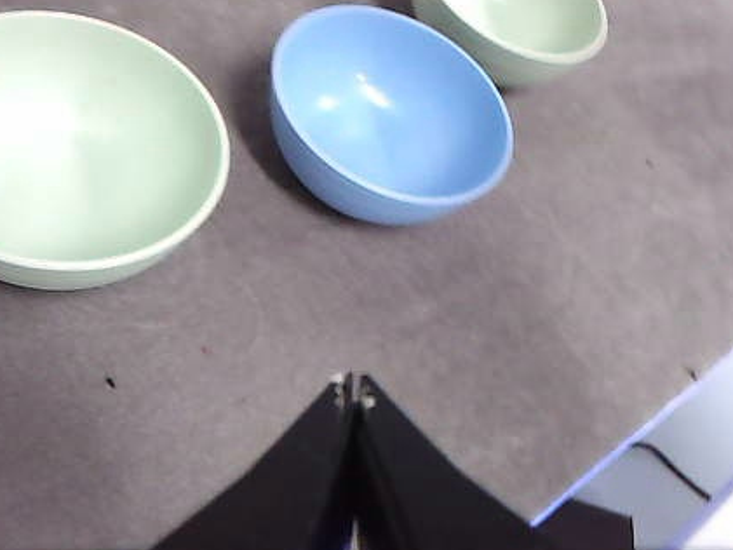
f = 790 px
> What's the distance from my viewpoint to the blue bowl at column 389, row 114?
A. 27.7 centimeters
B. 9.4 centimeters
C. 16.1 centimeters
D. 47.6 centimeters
D
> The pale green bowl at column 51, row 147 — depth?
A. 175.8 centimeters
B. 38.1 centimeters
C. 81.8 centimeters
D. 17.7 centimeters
B
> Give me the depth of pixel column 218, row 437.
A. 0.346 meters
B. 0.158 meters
A
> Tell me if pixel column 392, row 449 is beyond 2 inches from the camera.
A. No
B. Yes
B
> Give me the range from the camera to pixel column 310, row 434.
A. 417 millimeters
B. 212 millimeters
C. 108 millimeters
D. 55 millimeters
C
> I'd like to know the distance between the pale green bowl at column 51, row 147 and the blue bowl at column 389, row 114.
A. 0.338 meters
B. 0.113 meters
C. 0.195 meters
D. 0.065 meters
C
